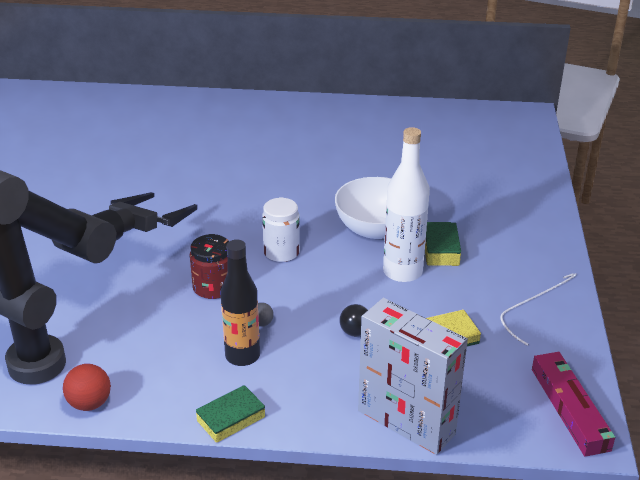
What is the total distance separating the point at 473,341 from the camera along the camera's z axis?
5.417 ft

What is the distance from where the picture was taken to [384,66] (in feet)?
7.76

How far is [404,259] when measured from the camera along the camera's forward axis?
1.77 metres

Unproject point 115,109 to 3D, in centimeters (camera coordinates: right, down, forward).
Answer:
(-50.2, -32.0, 234.7)

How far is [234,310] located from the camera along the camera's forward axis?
154.2 centimetres

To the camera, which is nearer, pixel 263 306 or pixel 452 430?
pixel 452 430

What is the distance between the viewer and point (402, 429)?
1479mm

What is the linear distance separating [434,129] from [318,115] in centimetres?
28.4

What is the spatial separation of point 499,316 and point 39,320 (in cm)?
79.4

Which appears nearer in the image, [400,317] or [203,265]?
[400,317]

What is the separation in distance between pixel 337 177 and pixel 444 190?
0.23 metres

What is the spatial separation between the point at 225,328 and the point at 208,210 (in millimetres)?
468

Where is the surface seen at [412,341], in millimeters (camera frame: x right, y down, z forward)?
(132, 145, 1368)

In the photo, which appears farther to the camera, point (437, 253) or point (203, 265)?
point (437, 253)

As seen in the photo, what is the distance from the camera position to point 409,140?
1649 millimetres

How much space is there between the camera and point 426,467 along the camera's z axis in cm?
145.8

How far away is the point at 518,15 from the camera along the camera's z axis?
4368mm
